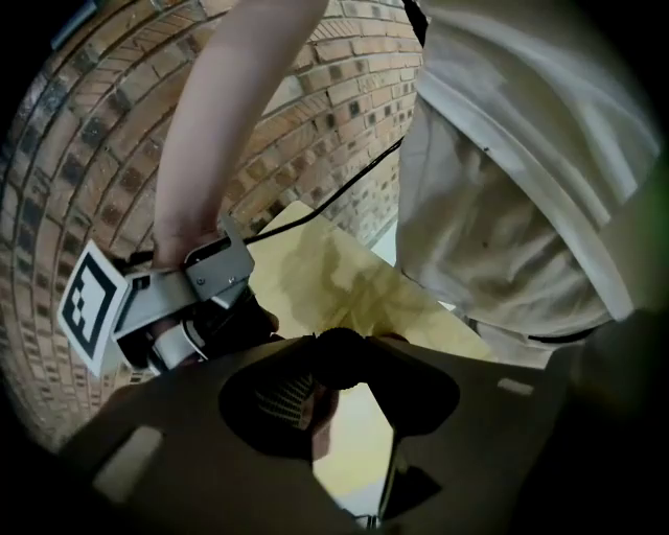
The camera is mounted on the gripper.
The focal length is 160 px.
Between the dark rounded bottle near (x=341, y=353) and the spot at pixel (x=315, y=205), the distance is 508 mm.
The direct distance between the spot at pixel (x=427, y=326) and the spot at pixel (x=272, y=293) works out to 319 mm.
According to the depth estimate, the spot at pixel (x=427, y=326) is 240 mm from the camera.
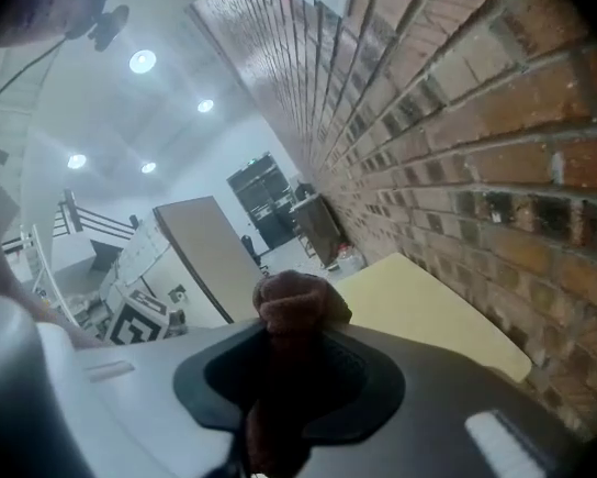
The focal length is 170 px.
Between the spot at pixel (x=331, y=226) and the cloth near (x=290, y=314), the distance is 2095 mm.
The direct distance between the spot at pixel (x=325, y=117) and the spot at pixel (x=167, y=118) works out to 5968 mm.
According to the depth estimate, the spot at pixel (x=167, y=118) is 3526 mm from the camera.
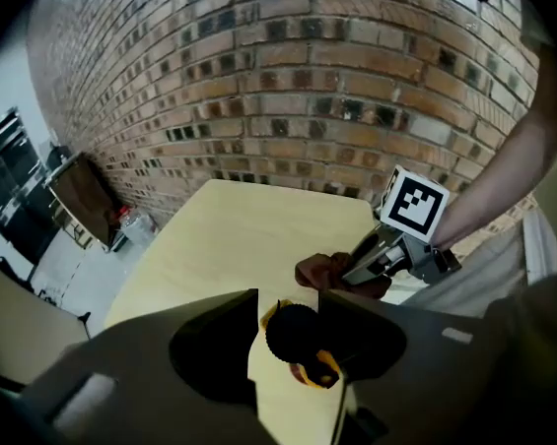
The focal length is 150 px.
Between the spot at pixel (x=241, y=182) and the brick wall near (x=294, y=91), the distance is 348 mm.
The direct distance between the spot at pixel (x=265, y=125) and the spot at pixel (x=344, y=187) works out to 297 mm.
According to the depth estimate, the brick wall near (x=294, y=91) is 276 mm from the camera.
